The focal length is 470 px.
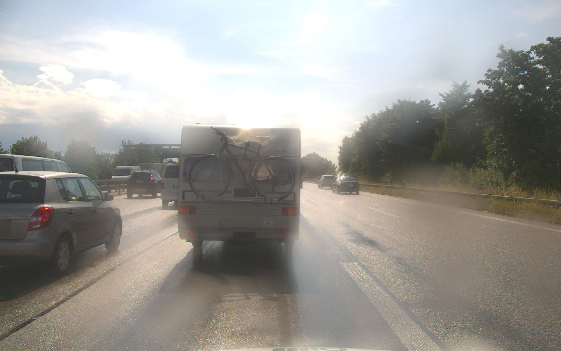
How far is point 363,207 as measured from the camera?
76.7 feet

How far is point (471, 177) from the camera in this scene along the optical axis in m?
32.2

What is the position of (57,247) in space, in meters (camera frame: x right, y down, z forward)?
(-3.22, 1.01, 6.68)

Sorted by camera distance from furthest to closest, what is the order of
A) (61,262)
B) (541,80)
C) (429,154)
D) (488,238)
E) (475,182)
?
1. (429,154)
2. (475,182)
3. (541,80)
4. (488,238)
5. (61,262)

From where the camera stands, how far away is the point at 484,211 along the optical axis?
21953 millimetres

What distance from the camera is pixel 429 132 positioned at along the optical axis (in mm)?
44924

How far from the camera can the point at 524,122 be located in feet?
85.2

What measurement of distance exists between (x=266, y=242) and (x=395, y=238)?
4.53m

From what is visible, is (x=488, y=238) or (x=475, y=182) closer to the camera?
(x=488, y=238)

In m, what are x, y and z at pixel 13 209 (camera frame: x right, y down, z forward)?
(-3.56, 0.45, 6.17)

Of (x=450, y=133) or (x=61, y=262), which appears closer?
(x=61, y=262)

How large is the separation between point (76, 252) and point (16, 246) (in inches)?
49.1

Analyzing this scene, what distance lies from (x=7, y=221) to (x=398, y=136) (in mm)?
42910

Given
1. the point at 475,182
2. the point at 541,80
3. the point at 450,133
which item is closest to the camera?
the point at 541,80

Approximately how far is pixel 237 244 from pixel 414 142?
41655 millimetres

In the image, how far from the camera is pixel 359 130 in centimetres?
6566

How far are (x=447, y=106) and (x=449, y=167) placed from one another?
8.57 m

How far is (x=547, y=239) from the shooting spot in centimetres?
1210

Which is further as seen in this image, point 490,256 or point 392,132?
point 392,132

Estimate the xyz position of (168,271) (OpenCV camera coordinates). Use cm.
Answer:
(-192, 155, 775)

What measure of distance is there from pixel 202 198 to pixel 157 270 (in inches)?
51.3

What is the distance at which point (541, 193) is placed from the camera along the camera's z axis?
65.6ft

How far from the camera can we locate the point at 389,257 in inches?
352
